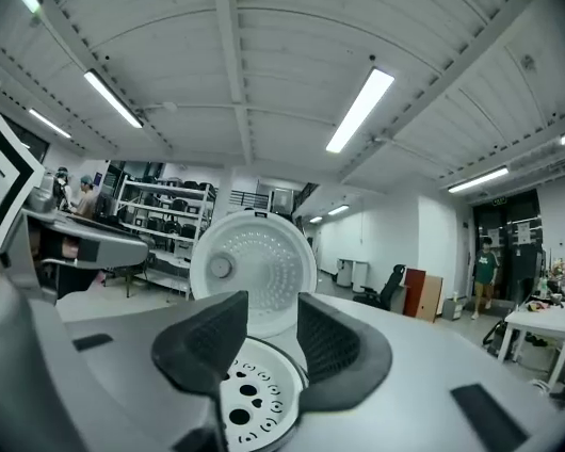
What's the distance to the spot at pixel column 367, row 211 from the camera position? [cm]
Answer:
Somewhere near 401.0 cm.
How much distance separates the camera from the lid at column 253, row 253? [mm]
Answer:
Roughly 341 mm from the viewpoint.
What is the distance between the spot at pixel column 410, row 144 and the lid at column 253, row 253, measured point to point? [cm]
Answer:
It's about 288.4 cm.
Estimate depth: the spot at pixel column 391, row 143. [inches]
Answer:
The camera is 71.1 in from the spot at pixel column 391, row 143.
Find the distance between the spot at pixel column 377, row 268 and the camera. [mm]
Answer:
That's 3315 mm.
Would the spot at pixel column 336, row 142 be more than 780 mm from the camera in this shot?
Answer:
Yes
